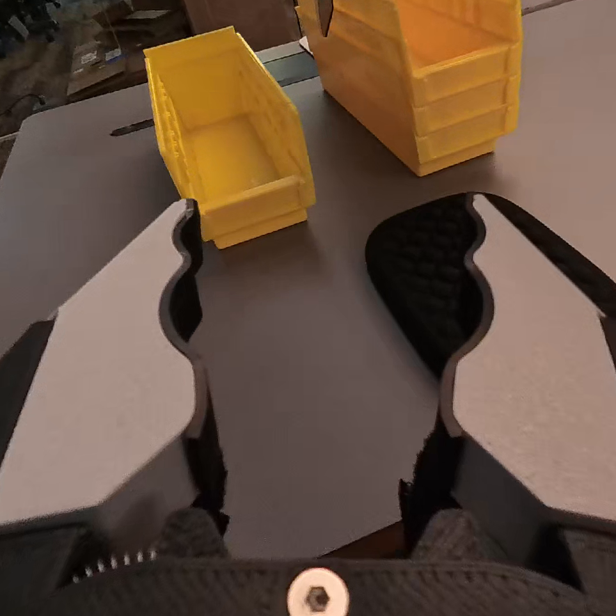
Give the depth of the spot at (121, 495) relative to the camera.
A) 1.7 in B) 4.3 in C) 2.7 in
C
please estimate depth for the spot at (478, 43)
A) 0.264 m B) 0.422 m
B
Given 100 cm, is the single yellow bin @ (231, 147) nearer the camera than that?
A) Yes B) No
A
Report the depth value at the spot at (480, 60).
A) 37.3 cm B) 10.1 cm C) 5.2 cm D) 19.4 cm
A
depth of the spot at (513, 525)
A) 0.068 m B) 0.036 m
A
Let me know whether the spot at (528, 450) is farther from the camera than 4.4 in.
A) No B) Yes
A
